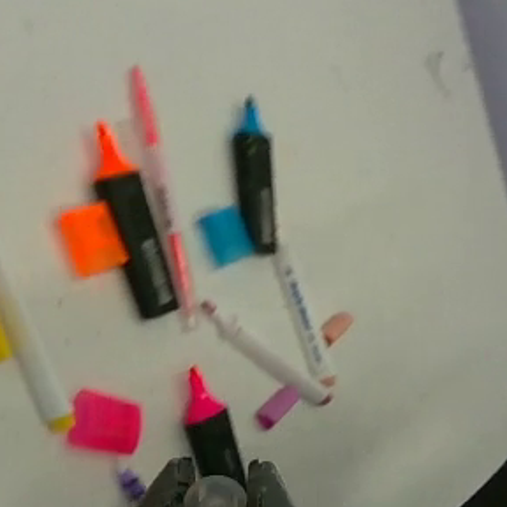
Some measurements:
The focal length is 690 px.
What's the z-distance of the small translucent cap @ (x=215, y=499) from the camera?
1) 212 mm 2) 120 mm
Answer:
2
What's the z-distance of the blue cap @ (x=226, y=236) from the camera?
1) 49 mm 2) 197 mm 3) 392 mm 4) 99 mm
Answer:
3
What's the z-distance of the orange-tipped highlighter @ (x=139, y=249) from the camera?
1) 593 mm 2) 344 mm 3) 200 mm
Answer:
2
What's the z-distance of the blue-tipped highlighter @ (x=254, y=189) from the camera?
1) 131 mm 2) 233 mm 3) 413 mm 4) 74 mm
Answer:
3
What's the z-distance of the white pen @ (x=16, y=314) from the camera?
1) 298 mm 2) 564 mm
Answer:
1
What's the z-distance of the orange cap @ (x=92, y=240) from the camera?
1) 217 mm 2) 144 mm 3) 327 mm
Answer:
3
